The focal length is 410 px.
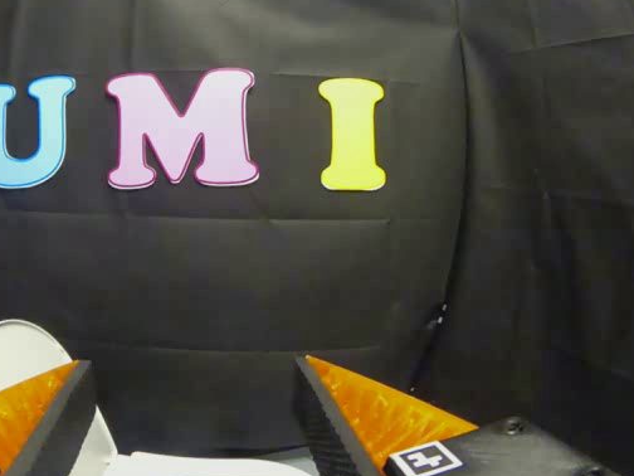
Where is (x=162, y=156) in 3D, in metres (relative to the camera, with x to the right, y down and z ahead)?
(-0.364, -0.221, 0.900)

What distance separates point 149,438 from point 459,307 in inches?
40.27

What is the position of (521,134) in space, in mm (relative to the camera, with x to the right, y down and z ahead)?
(514, -252, 858)

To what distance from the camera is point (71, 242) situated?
2.926ft

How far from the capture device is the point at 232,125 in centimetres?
91.9

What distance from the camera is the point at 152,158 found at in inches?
35.25

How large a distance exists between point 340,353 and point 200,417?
46.2 cm

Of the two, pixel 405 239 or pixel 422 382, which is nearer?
pixel 405 239

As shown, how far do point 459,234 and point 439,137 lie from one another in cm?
30.1

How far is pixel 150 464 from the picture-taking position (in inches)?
26.91

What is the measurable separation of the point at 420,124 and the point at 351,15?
37.3cm

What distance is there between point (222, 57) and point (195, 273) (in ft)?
2.04

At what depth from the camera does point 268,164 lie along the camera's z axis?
95.0 cm

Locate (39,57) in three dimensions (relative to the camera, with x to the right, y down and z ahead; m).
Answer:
(-0.701, -0.539, 0.771)

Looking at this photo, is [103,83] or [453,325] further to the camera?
[453,325]

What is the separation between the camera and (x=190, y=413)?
3.482 ft

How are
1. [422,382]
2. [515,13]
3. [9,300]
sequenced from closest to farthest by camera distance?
[515,13]
[9,300]
[422,382]

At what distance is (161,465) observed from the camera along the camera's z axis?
688mm

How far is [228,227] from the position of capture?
96.0cm

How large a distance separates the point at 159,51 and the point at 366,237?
29.59 inches

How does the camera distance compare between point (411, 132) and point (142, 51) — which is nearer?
point (142, 51)

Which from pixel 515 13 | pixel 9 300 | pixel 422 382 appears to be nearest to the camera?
pixel 515 13

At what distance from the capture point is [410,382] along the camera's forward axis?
3.870ft
